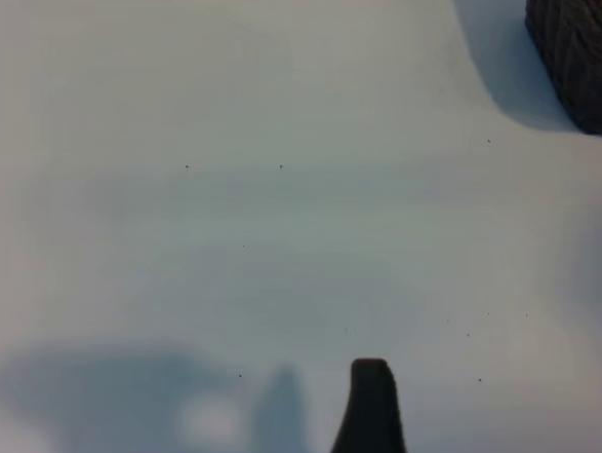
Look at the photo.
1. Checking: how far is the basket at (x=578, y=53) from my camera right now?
12.4 inches
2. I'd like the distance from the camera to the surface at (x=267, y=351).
10.6 inches
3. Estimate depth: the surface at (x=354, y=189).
12.3 inches
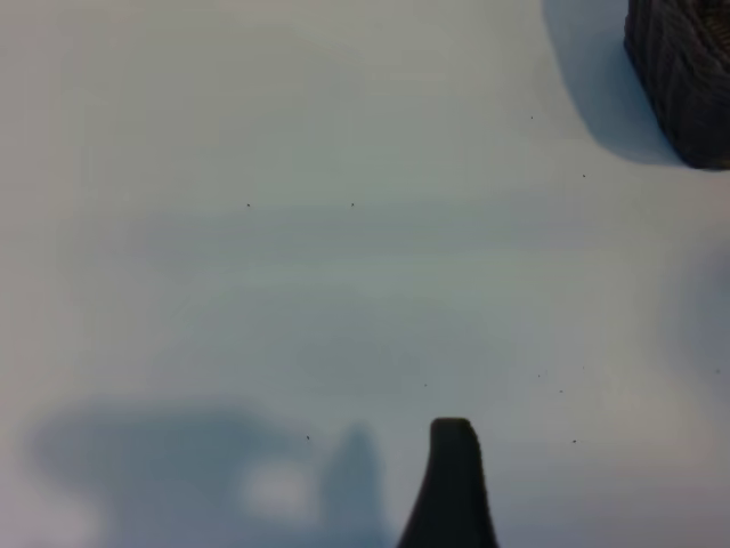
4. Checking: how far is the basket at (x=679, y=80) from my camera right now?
12.6 inches
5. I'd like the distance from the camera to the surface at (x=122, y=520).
9.6 inches
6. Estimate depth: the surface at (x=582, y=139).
13.7 inches
